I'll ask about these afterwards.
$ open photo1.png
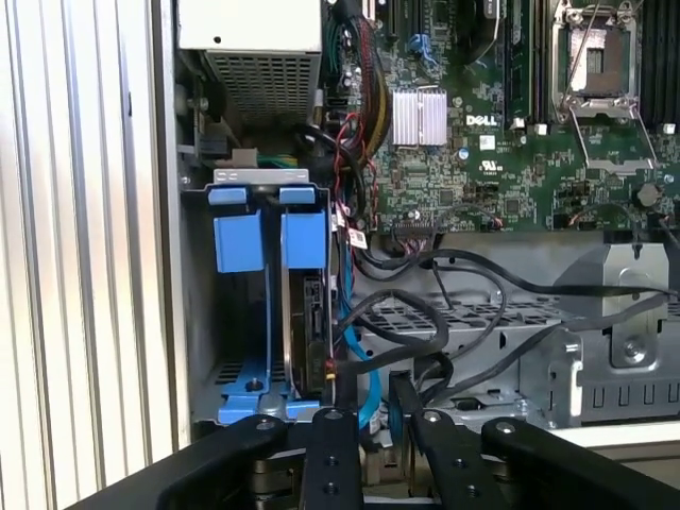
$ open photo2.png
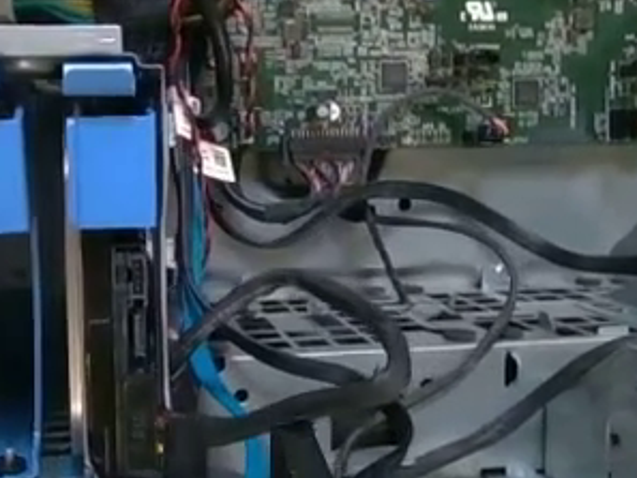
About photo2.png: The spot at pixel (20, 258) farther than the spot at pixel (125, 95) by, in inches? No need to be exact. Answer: About 5 in further away.
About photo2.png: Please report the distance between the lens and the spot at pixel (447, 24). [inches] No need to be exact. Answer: Depth: 14 in.
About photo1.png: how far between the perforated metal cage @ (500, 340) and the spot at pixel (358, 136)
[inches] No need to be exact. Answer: Just about 6 in.
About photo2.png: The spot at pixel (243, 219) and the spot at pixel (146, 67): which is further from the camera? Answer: The spot at pixel (243, 219) is deeper.
